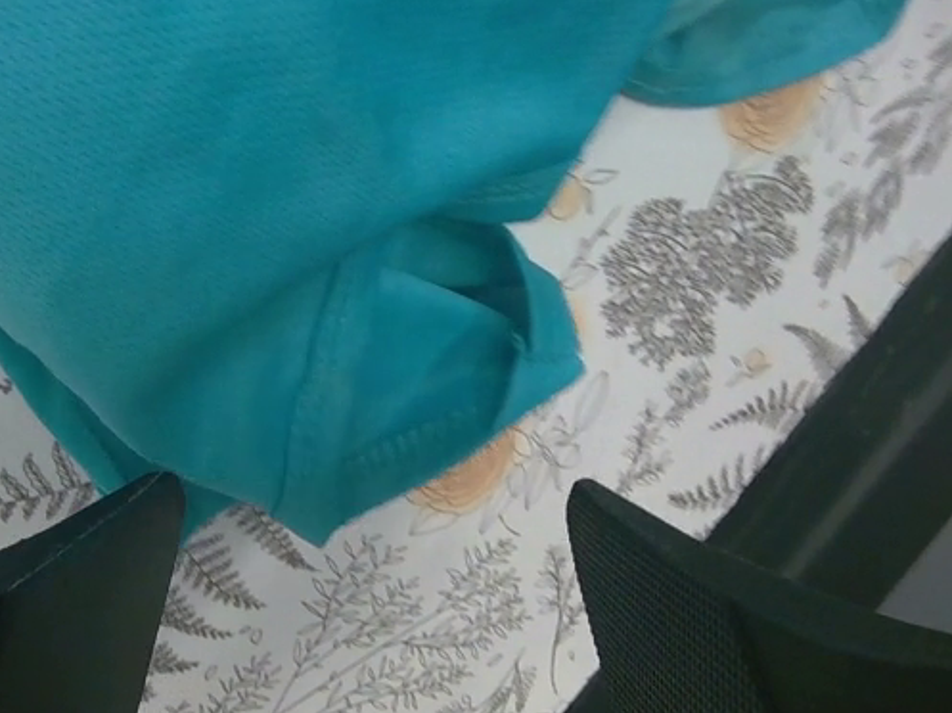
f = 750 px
How much distance separates the camera from the cloth located at (209, 175)? In millimeters, please. Number only.

104

how far is the cloth located at (209, 175) off the gripper centerline, left or right? In millimeters, please. Number only. Use signs: + is left.

22

